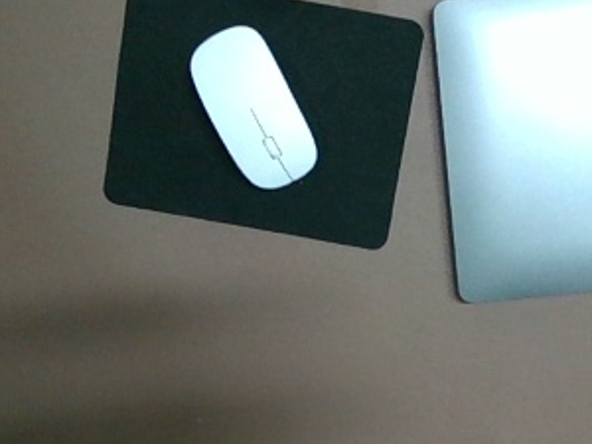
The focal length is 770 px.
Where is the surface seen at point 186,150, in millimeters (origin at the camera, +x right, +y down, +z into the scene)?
(-75, -49, 557)

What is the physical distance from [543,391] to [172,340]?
275 millimetres

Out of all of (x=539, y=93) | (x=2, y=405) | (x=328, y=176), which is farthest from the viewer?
(x=2, y=405)

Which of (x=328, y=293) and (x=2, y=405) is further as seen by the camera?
(x=2, y=405)

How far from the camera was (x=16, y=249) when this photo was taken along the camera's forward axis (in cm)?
58.5

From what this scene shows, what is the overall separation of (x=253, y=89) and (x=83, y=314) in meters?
0.209

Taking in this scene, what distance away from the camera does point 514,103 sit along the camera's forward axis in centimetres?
51.4

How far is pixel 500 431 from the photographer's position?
54.5cm

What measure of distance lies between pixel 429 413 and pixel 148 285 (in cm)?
22.5

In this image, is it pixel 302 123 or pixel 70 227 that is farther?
pixel 70 227

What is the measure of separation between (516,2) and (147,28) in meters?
0.253

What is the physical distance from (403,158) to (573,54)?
135 mm

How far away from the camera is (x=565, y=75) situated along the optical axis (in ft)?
1.665

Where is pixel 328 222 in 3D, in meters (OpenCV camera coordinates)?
(0.024, 0.000, 0.548)

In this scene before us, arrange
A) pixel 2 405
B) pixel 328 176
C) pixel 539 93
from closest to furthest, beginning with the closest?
pixel 539 93, pixel 328 176, pixel 2 405

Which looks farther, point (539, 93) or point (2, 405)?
point (2, 405)

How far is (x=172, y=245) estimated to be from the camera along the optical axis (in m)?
0.567

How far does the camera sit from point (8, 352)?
0.594 m

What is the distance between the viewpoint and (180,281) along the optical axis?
569 mm

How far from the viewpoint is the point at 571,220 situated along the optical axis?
20.34 inches

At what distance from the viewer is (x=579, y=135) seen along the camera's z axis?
20.07 inches

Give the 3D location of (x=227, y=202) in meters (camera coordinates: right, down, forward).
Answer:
(-0.047, -0.013, 0.557)

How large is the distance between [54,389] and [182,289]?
4.98 inches
